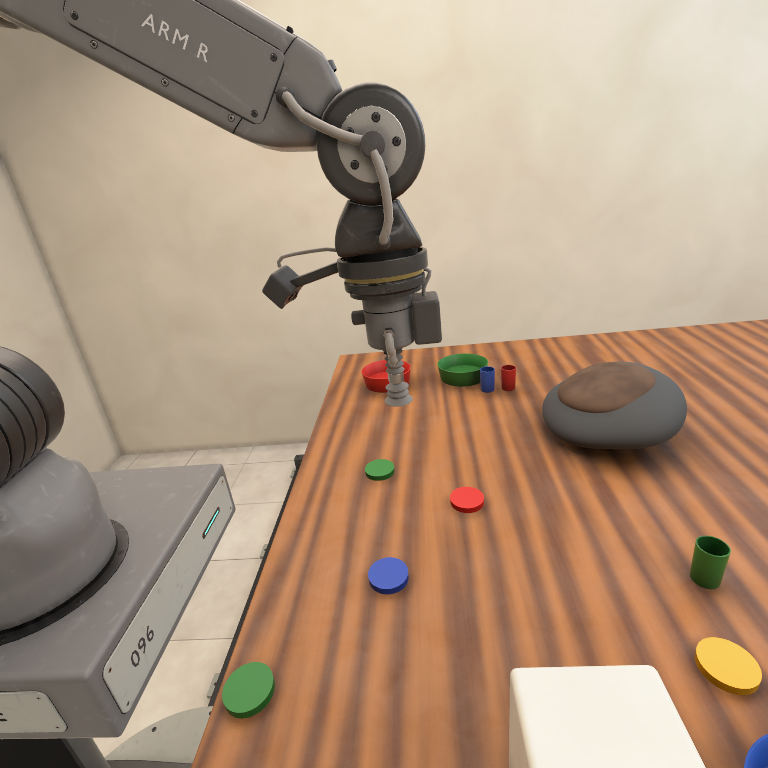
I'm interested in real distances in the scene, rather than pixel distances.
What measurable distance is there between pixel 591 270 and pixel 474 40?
0.938 metres

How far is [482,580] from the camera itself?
49.0 cm

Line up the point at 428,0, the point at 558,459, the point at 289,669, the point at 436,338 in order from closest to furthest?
the point at 436,338 → the point at 289,669 → the point at 558,459 → the point at 428,0

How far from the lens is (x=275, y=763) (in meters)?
0.354

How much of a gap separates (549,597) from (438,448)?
0.302 metres

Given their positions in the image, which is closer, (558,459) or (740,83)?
(558,459)

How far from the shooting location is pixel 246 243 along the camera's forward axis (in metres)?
1.878

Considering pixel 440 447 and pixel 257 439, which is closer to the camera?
pixel 440 447

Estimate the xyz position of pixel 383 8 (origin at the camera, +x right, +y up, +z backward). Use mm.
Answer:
(-2, 1259, -1538)

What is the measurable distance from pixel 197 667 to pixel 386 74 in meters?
1.963

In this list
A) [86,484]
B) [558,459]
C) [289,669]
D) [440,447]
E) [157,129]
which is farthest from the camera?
[157,129]

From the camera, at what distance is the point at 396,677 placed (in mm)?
405

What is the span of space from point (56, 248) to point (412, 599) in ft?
7.086

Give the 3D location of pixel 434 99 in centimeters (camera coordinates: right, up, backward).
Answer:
(18.1, 101.7, -164.0)

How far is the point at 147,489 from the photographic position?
572 mm

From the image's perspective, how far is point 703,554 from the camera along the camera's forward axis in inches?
17.29

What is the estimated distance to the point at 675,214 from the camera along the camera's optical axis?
1764mm

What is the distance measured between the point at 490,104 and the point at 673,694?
1787mm

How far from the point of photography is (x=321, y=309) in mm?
1980

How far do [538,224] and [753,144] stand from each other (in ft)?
2.557

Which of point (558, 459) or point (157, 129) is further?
point (157, 129)

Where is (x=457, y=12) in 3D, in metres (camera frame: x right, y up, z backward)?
(0.246, 1.242, -1.534)

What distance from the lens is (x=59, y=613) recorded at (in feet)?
1.337
